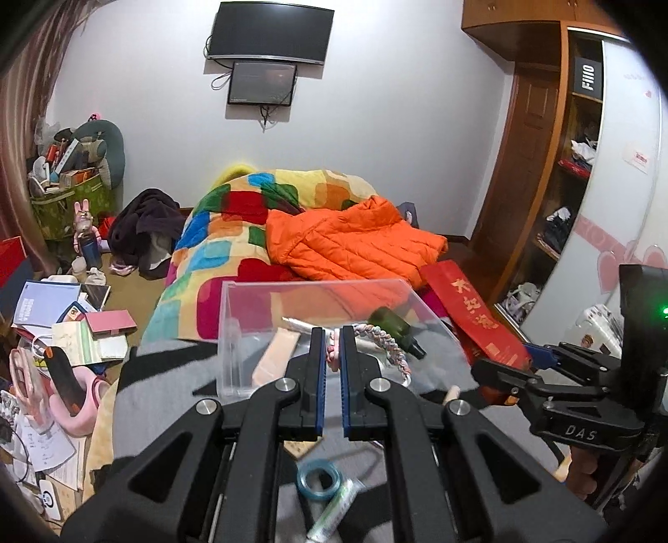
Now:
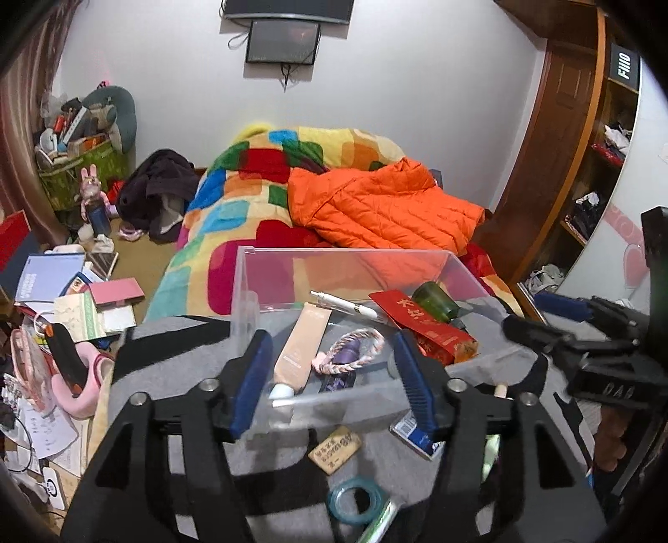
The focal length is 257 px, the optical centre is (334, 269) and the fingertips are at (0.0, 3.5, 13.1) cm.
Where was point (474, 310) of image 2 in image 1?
[427, 328]
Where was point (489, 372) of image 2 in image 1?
[439, 378]
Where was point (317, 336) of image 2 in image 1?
[287, 353]
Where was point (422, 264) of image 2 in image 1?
[384, 292]
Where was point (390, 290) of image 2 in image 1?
[356, 315]
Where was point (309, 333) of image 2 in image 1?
[281, 351]
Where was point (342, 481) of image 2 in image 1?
[309, 466]
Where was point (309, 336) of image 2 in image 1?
[281, 353]
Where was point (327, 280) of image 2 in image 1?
[299, 309]
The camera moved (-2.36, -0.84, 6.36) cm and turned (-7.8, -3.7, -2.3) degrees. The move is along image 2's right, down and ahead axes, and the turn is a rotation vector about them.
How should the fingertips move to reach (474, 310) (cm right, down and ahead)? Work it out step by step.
In image 1: (427, 328)
Lens distortion: too large to triangulate
Depth: about 26.2 cm
Right of the camera: about 16.1 cm
Down from the camera: about 4.7 cm
From the fingertips = (right, down, depth) - fingertips = (16.1, 4.7, 26.2) - (0.0, 3.5, 13.1) = (16.1, 1.2, 13.1) cm
If I closed now, would that point be between the fingertips? no
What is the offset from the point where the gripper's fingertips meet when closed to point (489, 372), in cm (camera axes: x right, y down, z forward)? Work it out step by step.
In image 1: (439, 378)
Lens distortion: too large to triangulate
Depth: about 21.9 cm
Right of the camera: about 16.4 cm
Down from the camera: about 10.8 cm
From the fingertips = (right, down, depth) - fingertips = (16.4, 10.8, 21.9) - (0.0, 3.5, 13.1) = (16.4, 7.3, 8.8) cm
If I closed now, would that point be between the fingertips? no
